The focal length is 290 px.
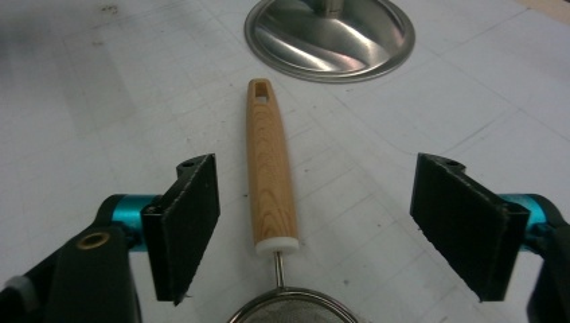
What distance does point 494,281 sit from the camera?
0.229 ft

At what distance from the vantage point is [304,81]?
0.22 meters

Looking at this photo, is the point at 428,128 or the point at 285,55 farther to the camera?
the point at 285,55

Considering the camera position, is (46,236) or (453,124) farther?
(453,124)

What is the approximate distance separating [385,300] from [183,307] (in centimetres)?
9.4

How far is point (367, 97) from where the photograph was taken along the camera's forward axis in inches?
8.32

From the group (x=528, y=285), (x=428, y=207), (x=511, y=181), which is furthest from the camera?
(x=511, y=181)

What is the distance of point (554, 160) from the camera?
0.18 metres

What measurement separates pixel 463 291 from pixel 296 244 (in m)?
0.08

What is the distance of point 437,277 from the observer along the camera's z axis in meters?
0.14

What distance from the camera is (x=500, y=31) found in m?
0.26

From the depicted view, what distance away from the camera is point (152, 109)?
20.5 cm

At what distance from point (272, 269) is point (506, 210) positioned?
10.3 centimetres

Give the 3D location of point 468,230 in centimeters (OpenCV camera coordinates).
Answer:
(4.9, 1.8, 7.7)

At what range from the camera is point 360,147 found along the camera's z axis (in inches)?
7.36

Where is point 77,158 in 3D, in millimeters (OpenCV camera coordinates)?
(-130, -3, 182)

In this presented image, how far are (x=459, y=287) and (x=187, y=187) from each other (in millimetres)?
138

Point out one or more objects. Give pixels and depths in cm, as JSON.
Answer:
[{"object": "strainer", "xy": [270, 167], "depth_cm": 15.5}]
